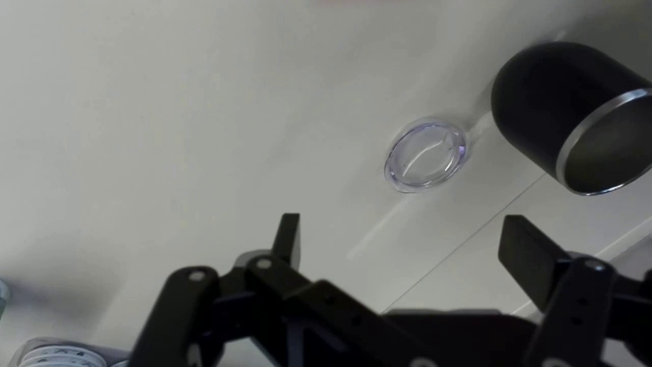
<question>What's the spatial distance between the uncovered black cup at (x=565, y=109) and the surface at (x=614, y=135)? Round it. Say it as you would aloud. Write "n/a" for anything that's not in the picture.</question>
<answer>Four centimetres.</answer>
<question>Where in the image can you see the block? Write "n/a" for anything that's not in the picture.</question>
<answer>n/a</answer>
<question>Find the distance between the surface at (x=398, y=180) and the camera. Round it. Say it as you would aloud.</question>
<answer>Thirty-eight centimetres.</answer>
